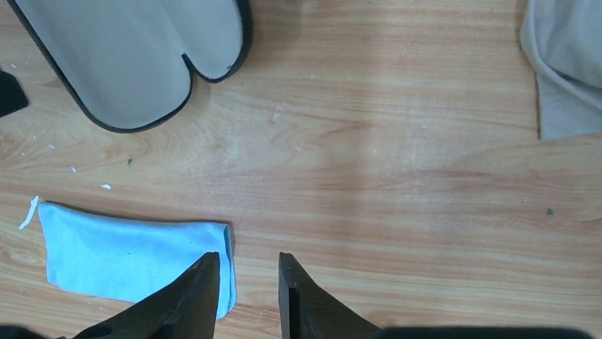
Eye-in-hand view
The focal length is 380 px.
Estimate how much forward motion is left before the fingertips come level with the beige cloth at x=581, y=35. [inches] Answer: Close to 2.7 in.
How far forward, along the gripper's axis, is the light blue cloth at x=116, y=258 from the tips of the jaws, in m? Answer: Approximately 0.063 m.
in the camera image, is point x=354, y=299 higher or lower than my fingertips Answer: In the camera image, point x=354, y=299 appears lower than the fingertips.
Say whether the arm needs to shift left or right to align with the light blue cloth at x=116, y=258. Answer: It's left for the light blue cloth at x=116, y=258.
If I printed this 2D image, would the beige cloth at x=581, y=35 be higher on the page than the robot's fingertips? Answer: Yes.
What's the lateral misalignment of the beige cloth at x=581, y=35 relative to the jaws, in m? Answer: 0.131 m right to line up with the beige cloth at x=581, y=35.
